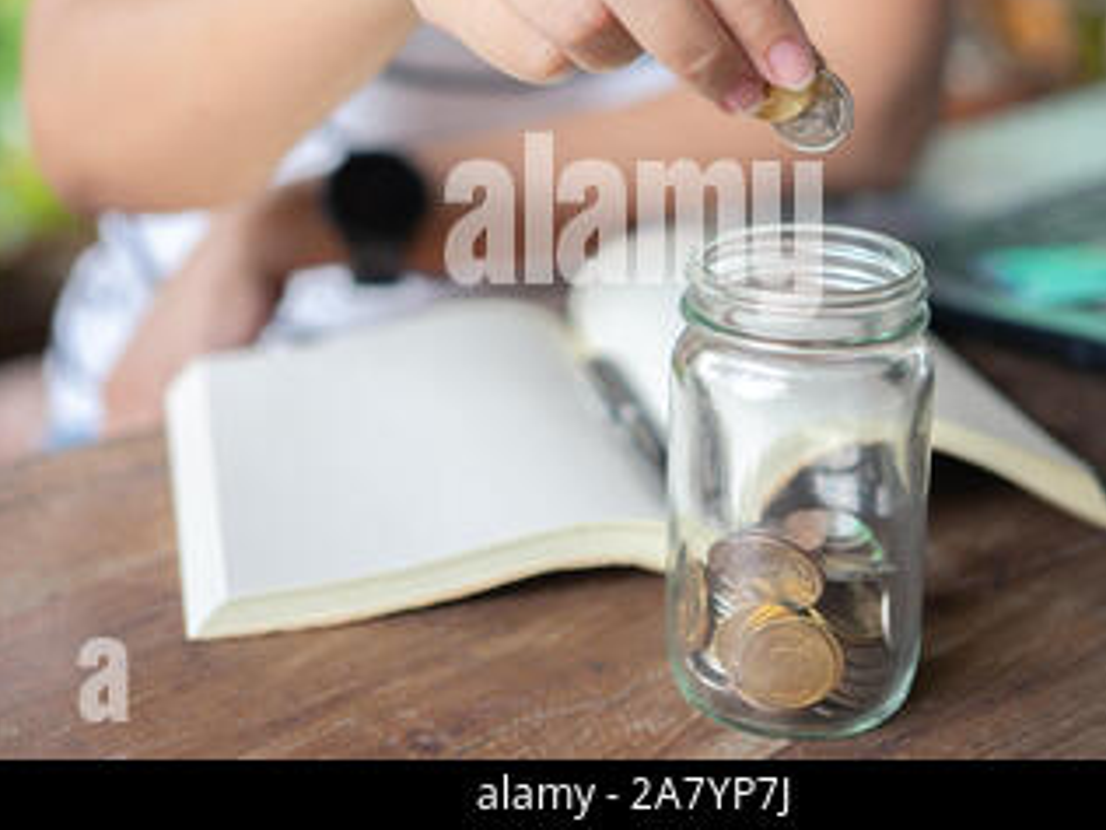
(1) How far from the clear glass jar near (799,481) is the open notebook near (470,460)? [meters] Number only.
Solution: 0.100
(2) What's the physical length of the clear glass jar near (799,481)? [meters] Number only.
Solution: 0.132
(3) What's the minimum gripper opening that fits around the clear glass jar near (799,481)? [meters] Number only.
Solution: 0.067
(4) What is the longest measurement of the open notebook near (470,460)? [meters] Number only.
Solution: 0.262
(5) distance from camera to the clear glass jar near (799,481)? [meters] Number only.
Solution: 0.706
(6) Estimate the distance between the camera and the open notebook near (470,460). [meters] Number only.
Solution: 0.741
